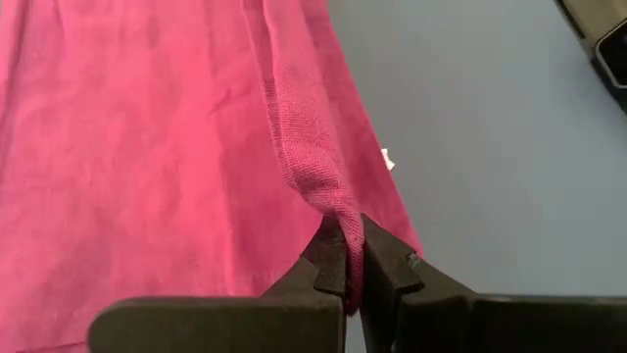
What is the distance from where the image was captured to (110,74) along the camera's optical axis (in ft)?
0.686

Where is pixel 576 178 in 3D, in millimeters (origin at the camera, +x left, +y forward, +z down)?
(-167, 201, -1)

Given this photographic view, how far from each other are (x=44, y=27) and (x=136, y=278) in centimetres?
18.8

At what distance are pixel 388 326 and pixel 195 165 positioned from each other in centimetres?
15.8

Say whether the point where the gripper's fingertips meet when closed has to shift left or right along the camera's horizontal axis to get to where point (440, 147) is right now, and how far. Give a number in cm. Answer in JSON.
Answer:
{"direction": "right", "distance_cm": 6.9}

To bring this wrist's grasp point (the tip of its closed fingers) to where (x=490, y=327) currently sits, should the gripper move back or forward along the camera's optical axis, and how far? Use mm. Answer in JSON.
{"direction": "back", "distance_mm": 75}

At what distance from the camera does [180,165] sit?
0.190 metres

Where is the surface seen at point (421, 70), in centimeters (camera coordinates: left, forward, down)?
(-7.6, 22.8, -7.9)

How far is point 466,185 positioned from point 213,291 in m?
0.156

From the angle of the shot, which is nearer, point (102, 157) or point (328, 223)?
point (328, 223)

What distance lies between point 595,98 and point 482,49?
0.289 ft

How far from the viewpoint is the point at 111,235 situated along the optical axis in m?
0.172

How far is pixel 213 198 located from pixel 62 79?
13.1 centimetres

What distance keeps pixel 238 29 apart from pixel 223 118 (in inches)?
2.85

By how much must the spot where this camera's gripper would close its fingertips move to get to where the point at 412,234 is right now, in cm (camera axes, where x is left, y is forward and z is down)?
(-4.3, 6.5, 1.1)

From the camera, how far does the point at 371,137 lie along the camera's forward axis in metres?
0.198

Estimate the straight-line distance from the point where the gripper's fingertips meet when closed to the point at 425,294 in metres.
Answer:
0.053

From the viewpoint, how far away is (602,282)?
17.4 centimetres

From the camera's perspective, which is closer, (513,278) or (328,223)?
(328,223)

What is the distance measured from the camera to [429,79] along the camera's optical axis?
225 mm

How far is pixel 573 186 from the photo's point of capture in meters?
0.198

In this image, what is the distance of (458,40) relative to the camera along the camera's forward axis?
0.245m

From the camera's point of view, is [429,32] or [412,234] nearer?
[412,234]

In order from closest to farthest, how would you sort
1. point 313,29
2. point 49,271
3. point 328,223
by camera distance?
1. point 328,223
2. point 49,271
3. point 313,29

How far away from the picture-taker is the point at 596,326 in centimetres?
3.5

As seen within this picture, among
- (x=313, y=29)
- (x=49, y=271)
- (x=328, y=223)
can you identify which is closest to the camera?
(x=328, y=223)

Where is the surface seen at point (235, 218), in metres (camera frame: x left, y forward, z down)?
(0.045, 0.177, 0.021)
